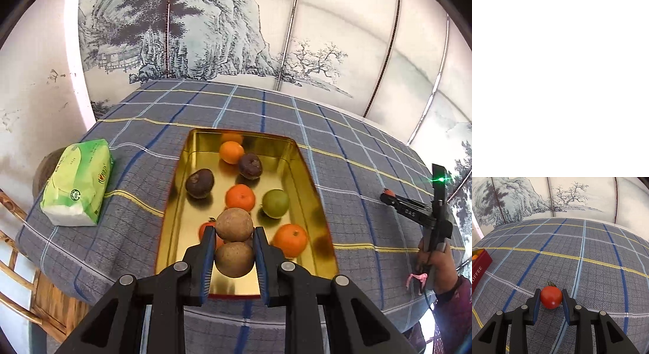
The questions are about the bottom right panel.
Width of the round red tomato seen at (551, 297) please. 31 millimeters
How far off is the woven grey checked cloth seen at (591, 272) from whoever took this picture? 152 millimeters
